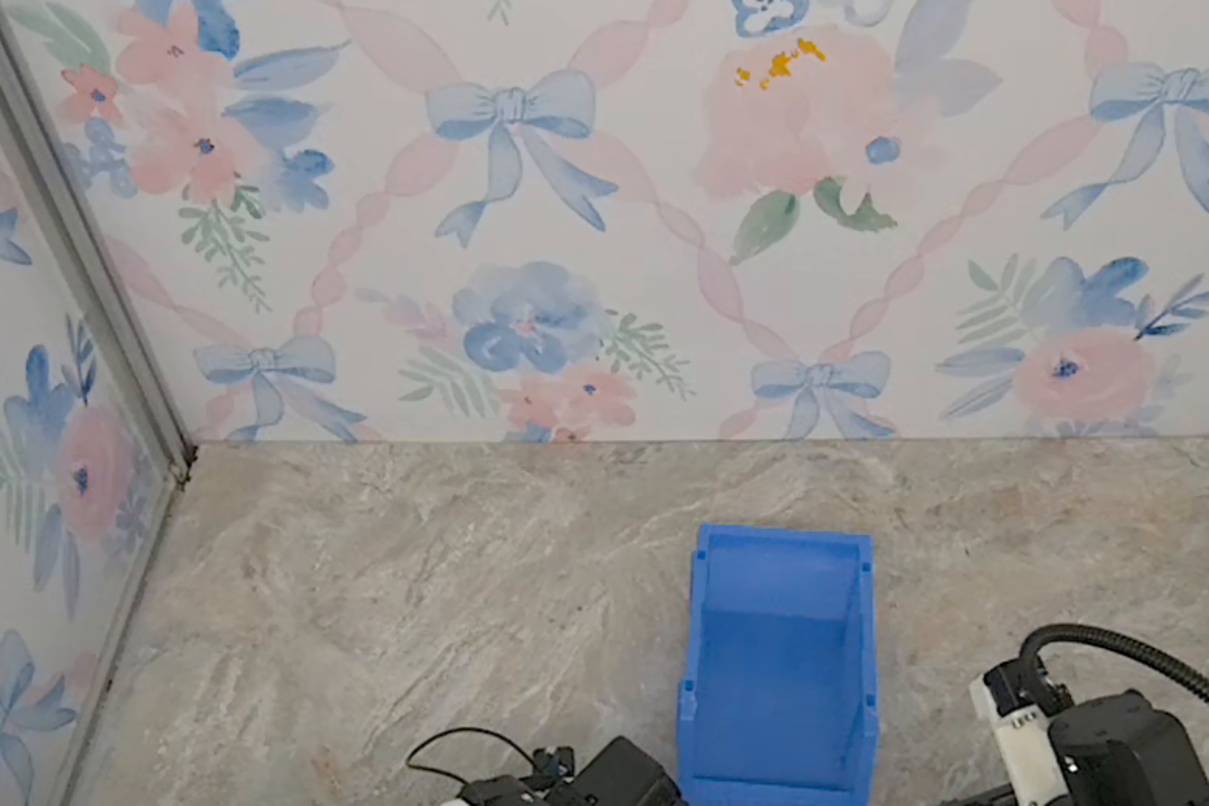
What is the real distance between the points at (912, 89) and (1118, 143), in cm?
19.1
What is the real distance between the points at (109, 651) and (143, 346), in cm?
30.3
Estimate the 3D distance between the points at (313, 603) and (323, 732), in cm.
14.4
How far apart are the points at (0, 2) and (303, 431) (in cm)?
47.4
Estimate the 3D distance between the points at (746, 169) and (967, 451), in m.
0.397
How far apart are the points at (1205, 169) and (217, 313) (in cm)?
91.7
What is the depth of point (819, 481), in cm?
120.4
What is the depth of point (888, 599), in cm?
110.9
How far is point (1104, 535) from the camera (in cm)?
115.2
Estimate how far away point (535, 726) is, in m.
1.021
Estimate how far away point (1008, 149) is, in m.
1.001
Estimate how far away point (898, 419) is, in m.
1.243
